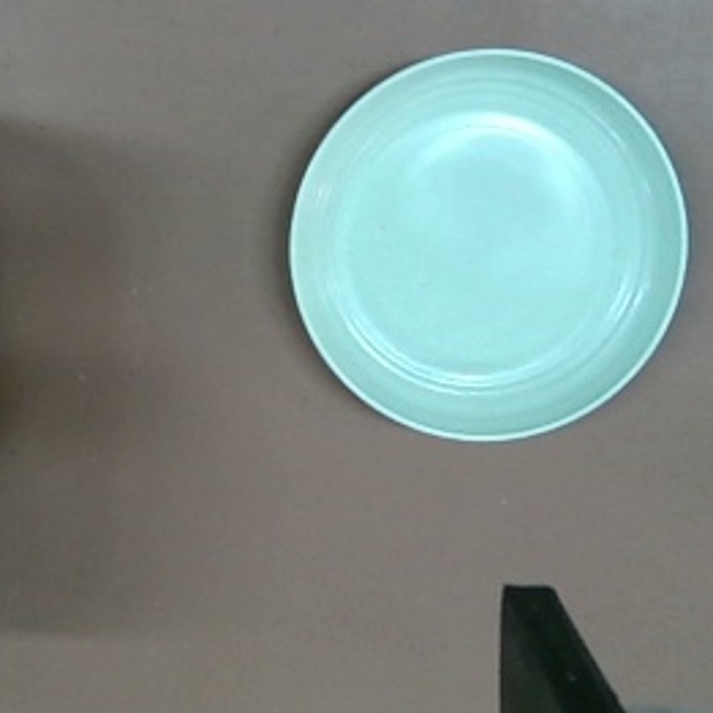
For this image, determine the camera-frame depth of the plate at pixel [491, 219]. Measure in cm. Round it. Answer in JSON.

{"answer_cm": 54}

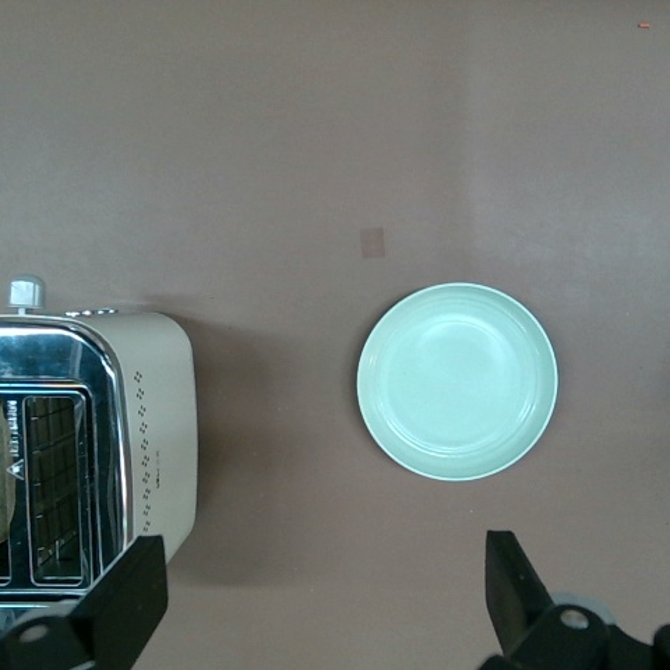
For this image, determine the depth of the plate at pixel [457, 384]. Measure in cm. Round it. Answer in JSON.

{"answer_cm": 55}

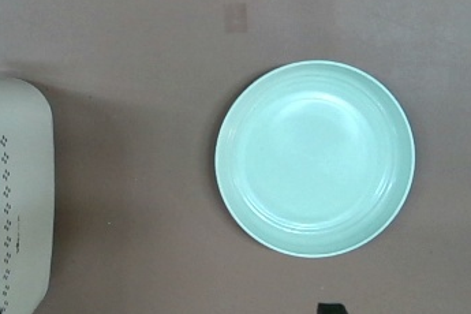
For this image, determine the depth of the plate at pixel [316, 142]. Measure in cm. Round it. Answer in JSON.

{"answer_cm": 54}

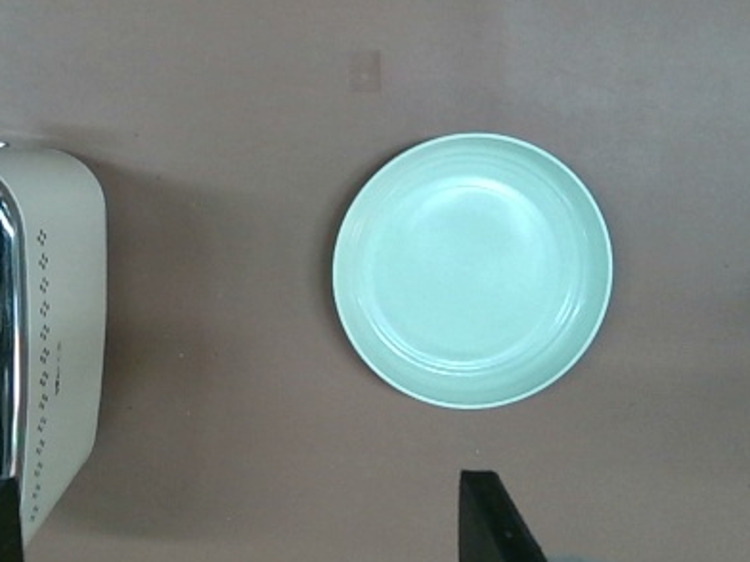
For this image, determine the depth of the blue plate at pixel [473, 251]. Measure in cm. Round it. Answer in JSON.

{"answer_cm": 54}

